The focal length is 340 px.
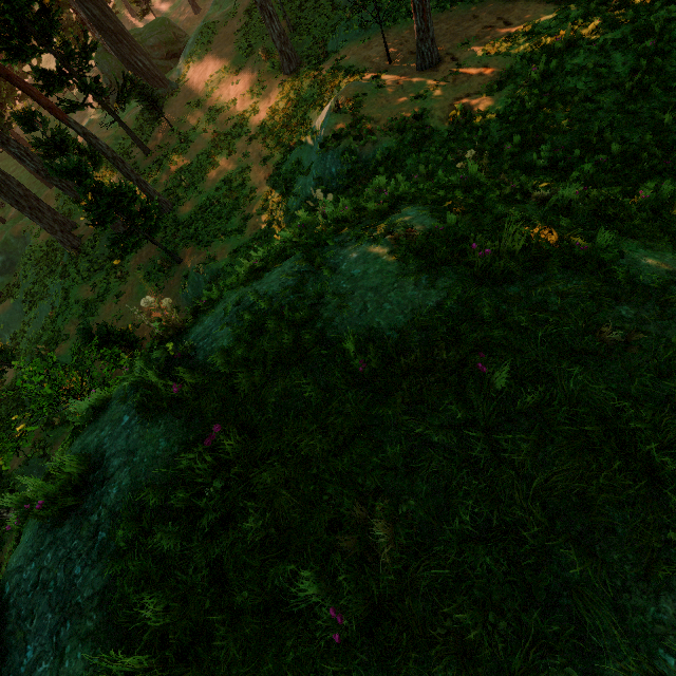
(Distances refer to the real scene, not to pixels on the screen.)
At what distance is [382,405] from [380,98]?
46.2 feet

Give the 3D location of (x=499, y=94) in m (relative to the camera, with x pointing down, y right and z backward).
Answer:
(-7.37, 4.87, -10.23)

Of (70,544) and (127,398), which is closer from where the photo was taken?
(70,544)

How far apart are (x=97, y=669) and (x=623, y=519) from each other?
3771mm

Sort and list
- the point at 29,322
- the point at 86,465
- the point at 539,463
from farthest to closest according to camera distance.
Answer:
the point at 29,322
the point at 86,465
the point at 539,463

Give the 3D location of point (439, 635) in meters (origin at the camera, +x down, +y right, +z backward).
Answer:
(1.73, 0.59, -1.97)

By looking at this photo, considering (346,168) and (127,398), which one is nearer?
(127,398)

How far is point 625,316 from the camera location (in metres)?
2.98

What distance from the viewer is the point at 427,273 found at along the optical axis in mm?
3797

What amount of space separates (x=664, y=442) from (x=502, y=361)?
109cm

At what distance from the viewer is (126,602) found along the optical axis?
2627 millimetres

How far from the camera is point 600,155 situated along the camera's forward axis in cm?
723

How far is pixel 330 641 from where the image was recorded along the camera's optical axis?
2092mm

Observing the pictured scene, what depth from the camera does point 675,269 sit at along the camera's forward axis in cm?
353

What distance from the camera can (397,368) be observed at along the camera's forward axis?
308 centimetres

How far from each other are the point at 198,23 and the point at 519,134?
4379 centimetres

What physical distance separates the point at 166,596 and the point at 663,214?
714cm

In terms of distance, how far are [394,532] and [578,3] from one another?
15.9 m

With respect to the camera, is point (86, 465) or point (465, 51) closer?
point (86, 465)

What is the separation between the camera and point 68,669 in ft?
8.48

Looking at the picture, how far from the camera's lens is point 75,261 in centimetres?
2061

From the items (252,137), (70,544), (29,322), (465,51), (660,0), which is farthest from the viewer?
(29,322)

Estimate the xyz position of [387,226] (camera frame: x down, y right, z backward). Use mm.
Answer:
(-1732, 763, -5254)
